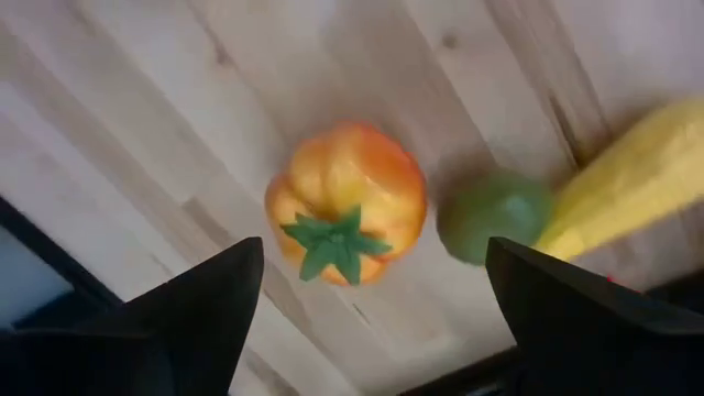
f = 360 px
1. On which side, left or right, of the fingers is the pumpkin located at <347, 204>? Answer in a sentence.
Horizontally, the pumpkin located at <347, 204> is offset from the gripper to the left.
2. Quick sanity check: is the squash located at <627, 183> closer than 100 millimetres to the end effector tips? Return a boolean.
False
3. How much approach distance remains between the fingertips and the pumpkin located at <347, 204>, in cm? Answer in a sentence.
The approach-axis offset between the TCP and the pumpkin located at <347, 204> is 4.7 centimetres.
